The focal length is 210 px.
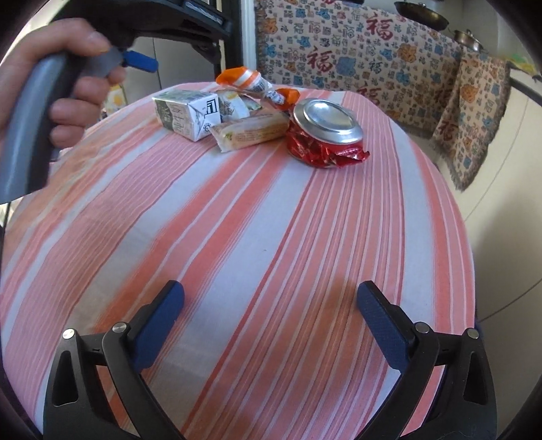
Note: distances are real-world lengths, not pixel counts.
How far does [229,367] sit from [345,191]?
0.481 ft

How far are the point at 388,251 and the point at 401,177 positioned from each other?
0.093 metres

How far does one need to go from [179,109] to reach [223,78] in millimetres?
62

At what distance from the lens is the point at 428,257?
116 millimetres

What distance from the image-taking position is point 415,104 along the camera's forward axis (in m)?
0.695

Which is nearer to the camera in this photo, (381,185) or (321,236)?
(321,236)

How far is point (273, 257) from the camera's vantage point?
124mm

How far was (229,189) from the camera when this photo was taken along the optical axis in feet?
0.532

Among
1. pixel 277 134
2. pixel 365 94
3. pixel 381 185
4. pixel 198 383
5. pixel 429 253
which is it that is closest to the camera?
pixel 198 383

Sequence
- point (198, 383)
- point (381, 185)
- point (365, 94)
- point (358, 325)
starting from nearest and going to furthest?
point (198, 383), point (358, 325), point (381, 185), point (365, 94)

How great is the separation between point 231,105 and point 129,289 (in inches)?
8.20

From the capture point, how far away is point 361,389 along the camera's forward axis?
72 millimetres

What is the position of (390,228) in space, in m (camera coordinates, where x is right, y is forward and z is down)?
(0.087, 0.134, 0.006)

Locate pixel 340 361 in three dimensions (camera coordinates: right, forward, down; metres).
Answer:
(0.035, 0.083, 0.071)

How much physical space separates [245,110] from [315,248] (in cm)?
18.0

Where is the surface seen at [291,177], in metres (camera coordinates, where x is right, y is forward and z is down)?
(0.017, 0.173, -0.036)

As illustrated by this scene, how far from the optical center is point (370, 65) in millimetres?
649

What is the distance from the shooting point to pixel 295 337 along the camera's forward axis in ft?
0.306

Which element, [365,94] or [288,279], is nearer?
[288,279]

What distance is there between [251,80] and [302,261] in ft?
0.668

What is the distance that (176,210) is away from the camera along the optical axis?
148mm

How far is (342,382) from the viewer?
0.076 metres

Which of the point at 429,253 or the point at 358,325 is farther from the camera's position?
the point at 429,253
